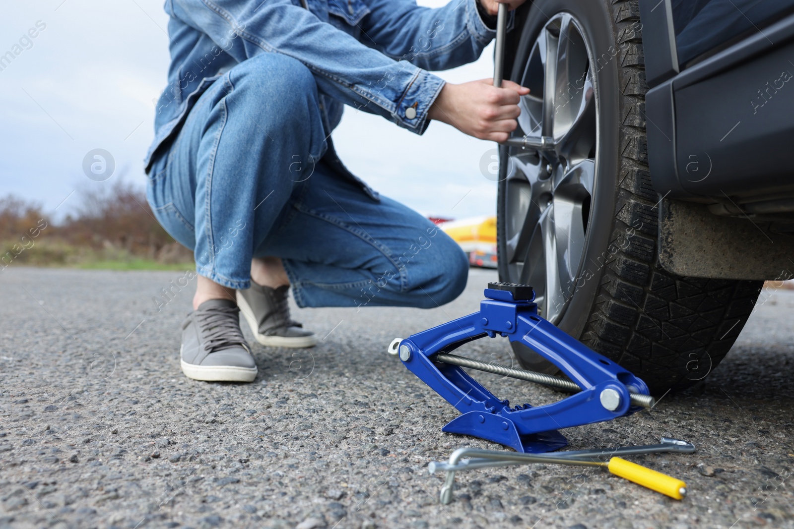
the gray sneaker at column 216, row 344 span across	11 centimetres.
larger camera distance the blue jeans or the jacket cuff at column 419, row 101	The blue jeans.
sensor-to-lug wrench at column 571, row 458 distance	92 centimetres.
